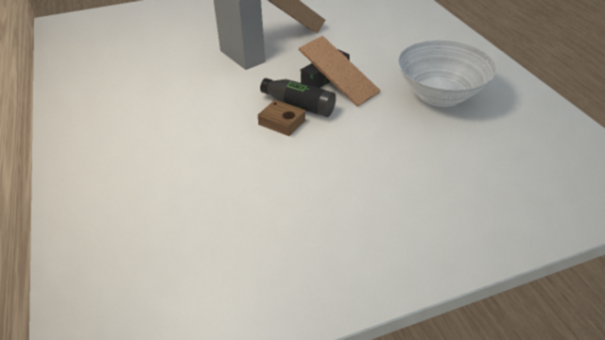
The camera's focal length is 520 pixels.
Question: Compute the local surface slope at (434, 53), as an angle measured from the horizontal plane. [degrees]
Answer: 58 degrees.

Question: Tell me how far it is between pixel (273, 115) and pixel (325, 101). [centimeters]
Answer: 9.7 cm.

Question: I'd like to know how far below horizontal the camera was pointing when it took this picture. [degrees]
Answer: 42 degrees.

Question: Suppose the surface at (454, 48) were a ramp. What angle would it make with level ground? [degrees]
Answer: 64 degrees.

